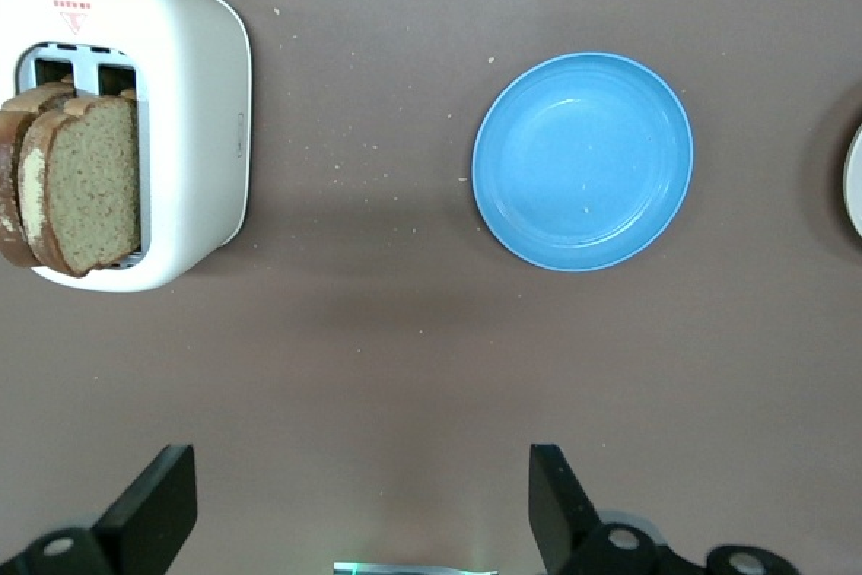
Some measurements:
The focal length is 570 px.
### To widen the gripper's gap from the toaster @ (118, 28), is a move to the left or to the right needed? Format: JSON
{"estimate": "right"}

### Should the toaster @ (118, 28) go down or up in the frame in order to reach the blue plate @ (585, 145)? Format: JSON
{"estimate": "down"}

### Toward the toaster @ (118, 28): does the blue plate @ (585, 145) go closer to the camera or farther from the camera? Format: JSON
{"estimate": "closer"}

### Would the gripper's fingertips stop short of the bread slice @ (79, 162) on a forward move of 400 millimeters? Format: JSON
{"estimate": false}

### which way does the toaster @ (118, 28) move in the image to get to the bread slice @ (79, 162), up or down? Format: JSON
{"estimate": "down"}

### Right or left: which way would the blue plate @ (585, 145) need to move to be horizontally centred in the frame? Format: JSON
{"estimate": "left"}

